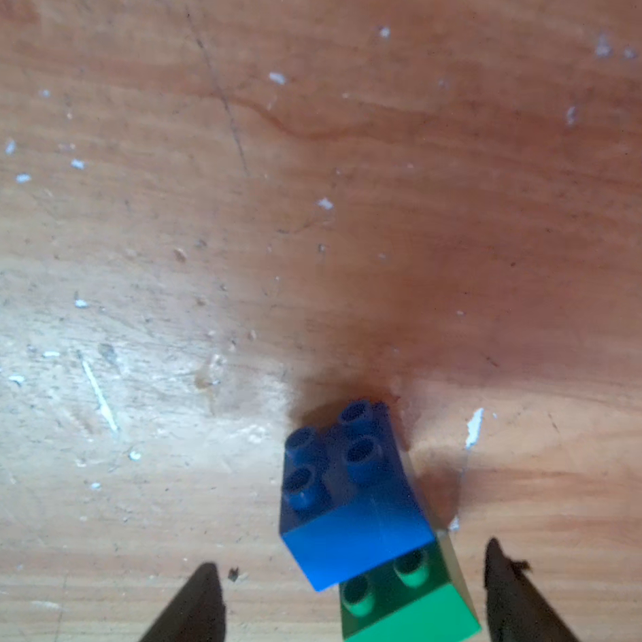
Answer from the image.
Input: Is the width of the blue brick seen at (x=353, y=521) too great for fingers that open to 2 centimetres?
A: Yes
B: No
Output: A
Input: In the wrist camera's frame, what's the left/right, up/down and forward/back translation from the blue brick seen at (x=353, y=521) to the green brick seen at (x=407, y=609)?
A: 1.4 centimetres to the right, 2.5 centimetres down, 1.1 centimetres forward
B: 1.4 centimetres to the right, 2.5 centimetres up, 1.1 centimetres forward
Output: A
